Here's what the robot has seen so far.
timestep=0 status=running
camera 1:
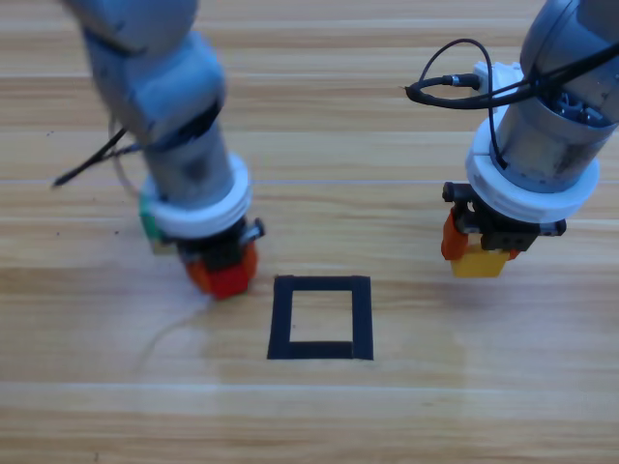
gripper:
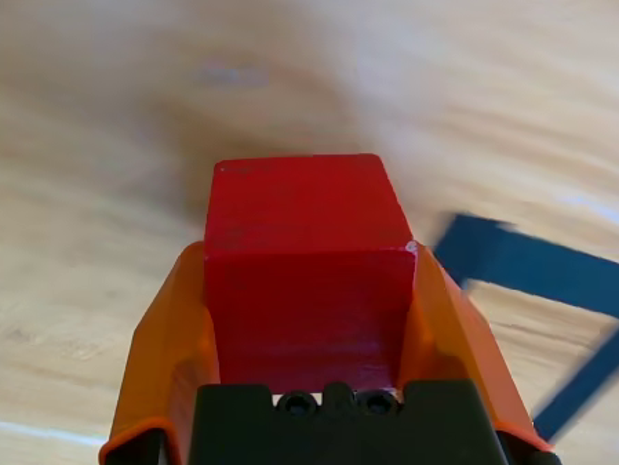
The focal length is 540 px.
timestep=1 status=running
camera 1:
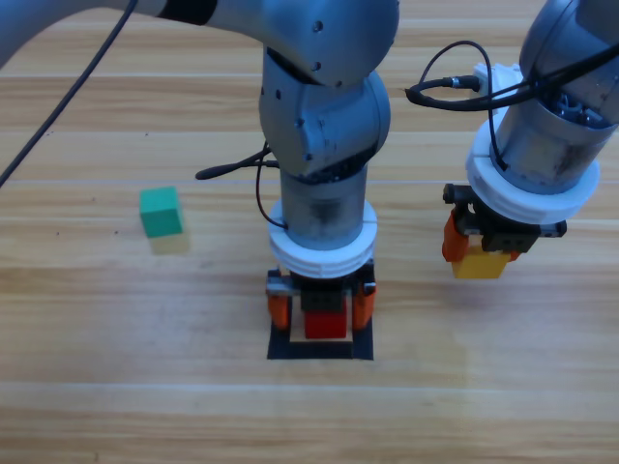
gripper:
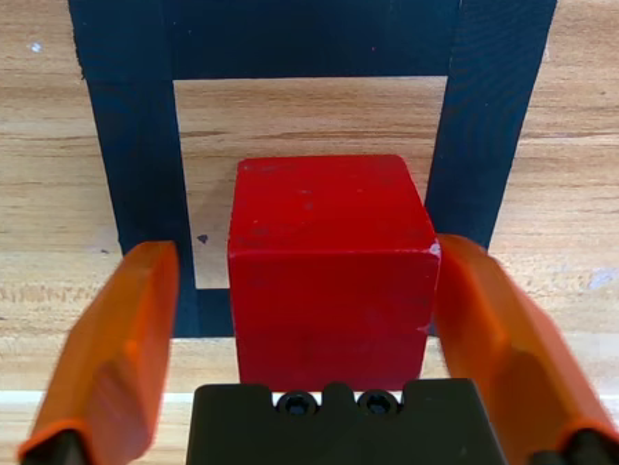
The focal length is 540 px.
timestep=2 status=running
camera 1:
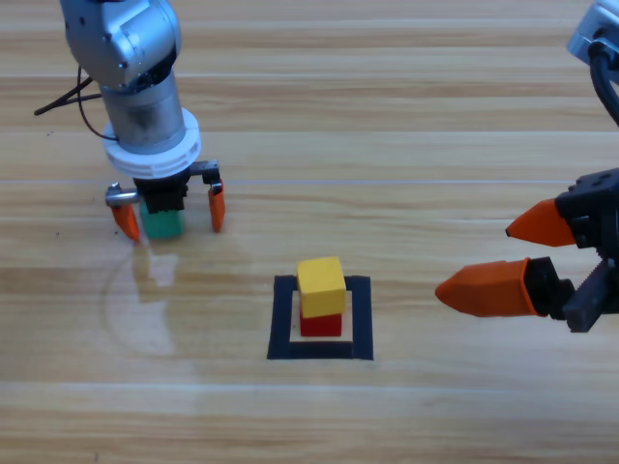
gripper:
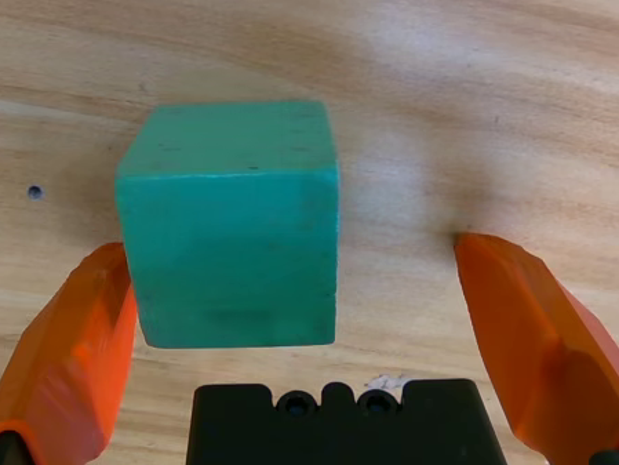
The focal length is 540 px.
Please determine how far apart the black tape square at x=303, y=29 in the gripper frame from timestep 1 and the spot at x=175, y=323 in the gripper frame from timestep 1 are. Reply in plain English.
Going straight from the black tape square at x=303, y=29 in the gripper frame from timestep 1 to the spot at x=175, y=323 in the gripper frame from timestep 1 covers 9.5 cm.
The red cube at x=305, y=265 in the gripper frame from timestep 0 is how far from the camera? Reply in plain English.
The range from the camera to the red cube at x=305, y=265 in the gripper frame from timestep 0 is 10.5 cm.
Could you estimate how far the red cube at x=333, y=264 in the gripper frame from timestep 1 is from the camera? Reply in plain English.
The distance from the camera to the red cube at x=333, y=264 in the gripper frame from timestep 1 is 10.3 cm.
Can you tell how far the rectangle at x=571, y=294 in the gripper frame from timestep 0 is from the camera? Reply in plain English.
By my estimate, the rectangle at x=571, y=294 in the gripper frame from timestep 0 is 19.2 cm from the camera.
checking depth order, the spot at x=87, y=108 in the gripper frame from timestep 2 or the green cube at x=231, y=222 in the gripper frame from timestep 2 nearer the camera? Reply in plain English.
Between the spot at x=87, y=108 in the gripper frame from timestep 2 and the green cube at x=231, y=222 in the gripper frame from timestep 2, the one more in the foreground is the green cube at x=231, y=222 in the gripper frame from timestep 2.
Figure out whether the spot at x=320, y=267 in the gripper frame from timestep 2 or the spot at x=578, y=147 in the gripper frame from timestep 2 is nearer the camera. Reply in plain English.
In the comparison between the spot at x=578, y=147 in the gripper frame from timestep 2 and the spot at x=320, y=267 in the gripper frame from timestep 2, the closer to the camera is the spot at x=320, y=267 in the gripper frame from timestep 2.
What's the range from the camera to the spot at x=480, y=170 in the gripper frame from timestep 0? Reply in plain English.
The spot at x=480, y=170 in the gripper frame from timestep 0 sits 16.1 cm from the camera.
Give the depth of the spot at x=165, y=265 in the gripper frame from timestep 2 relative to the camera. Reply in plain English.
The spot at x=165, y=265 in the gripper frame from timestep 2 has a depth from the camera of 10.2 cm.
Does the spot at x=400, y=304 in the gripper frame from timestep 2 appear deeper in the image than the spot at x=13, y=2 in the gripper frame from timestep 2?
yes
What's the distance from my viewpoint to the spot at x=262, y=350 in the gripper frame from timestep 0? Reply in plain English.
The picture puts the spot at x=262, y=350 in the gripper frame from timestep 0 at a depth of 11.8 cm.
